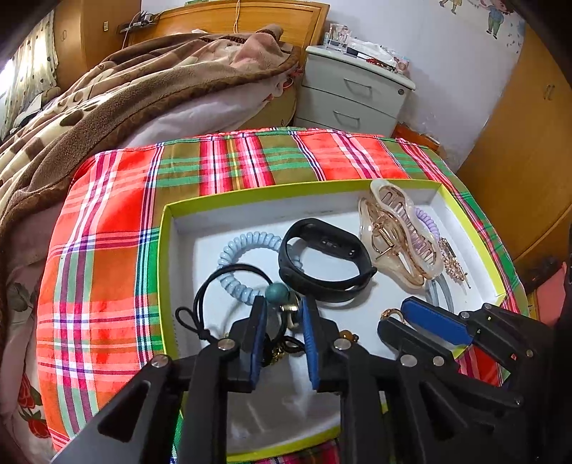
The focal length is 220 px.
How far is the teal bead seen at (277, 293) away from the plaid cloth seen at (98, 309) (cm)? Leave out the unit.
12.9
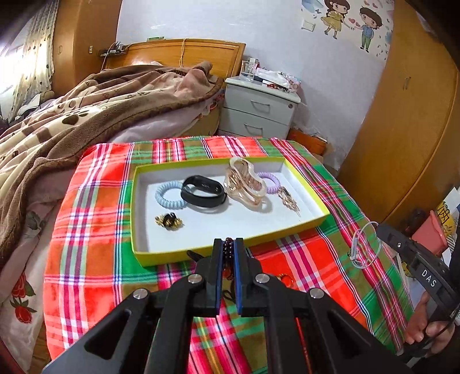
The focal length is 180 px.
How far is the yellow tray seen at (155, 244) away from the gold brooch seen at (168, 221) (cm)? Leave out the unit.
3.4
